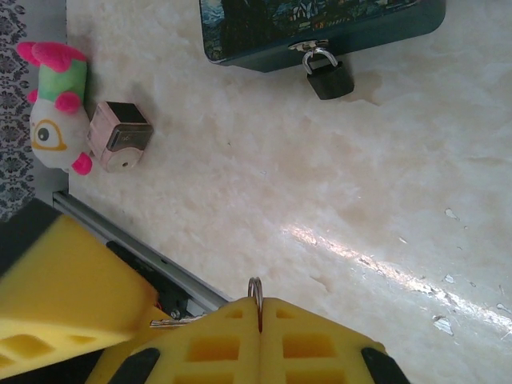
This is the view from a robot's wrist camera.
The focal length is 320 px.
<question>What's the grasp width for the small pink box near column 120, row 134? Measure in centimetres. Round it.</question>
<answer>~8 cm</answer>
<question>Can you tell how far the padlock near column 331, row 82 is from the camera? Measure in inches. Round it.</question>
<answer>~10 in</answer>
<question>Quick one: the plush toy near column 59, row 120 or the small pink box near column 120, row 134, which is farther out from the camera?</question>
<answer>The plush toy</answer>
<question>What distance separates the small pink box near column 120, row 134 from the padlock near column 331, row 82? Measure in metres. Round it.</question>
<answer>~0.28 m</answer>
